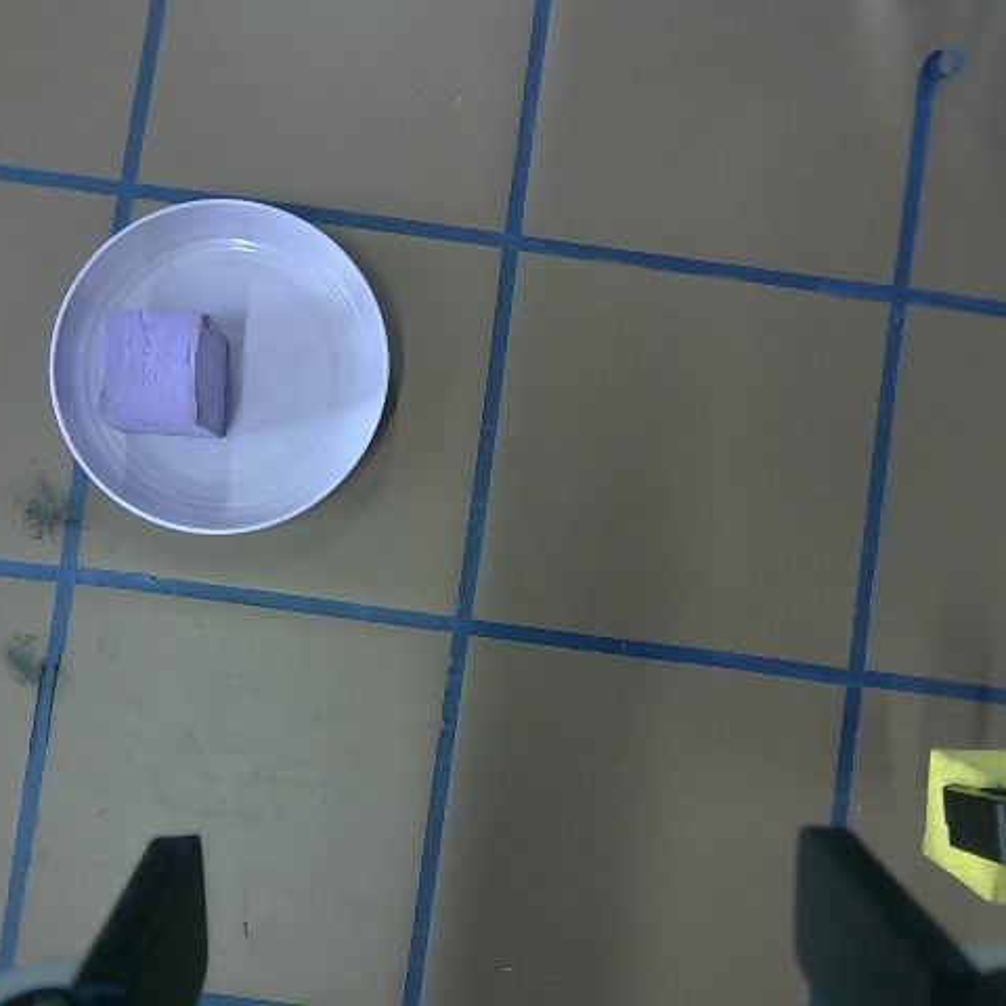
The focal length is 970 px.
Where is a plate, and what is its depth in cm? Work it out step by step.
Position in the image: (246, 263)
Opposite edges: (51, 366), (388, 366)
Apparent size = 388 − 51 = 337 px
Physical size ≈ 19.9 cm
Depth = focal length × physical size ÷ apparent size = 970 × 19.9 ÷ 337 = 57.3 cm
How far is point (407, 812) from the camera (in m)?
0.580
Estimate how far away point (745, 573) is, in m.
0.591
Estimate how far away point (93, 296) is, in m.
0.580
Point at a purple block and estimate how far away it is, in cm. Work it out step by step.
Position in the image: (166, 357)
Opposite edges: (102, 369), (227, 376)
Apparent size = √((227 − 102)² + (376 − 369)²) = 125 px
Physical size ≈ 7.3 cm
Depth = focal length × physical size ÷ apparent size = 970 × 7.3 ÷ 125 = 56.6 cm
